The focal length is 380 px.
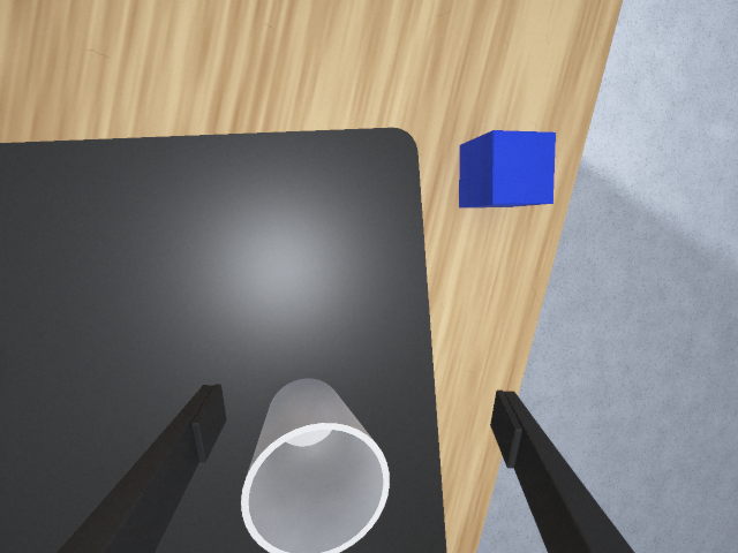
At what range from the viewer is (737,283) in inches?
45.66

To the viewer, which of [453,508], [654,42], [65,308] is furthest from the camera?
[654,42]

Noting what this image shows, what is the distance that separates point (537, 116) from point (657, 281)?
1100 mm

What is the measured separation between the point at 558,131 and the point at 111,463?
35.2 centimetres

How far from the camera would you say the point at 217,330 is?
0.222 m

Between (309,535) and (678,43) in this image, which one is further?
(678,43)

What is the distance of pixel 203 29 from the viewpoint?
201 mm

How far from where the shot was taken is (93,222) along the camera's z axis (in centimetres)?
20.0

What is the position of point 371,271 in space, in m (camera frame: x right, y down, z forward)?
(0.002, -0.003, 0.240)

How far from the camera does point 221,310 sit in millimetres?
221

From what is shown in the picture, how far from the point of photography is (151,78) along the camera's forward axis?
19.8cm

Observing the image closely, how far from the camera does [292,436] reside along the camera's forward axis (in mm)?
162

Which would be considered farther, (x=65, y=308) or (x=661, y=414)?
(x=661, y=414)

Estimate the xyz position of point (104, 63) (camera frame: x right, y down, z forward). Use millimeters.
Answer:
(-135, -109, 193)

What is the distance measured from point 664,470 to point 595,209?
876 millimetres

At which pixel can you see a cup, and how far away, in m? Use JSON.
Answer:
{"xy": [313, 474], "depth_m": 0.218}

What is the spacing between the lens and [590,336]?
1049 millimetres

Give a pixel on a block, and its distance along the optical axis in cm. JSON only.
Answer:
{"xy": [506, 169], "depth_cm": 21.1}

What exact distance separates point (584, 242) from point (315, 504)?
3.369 ft
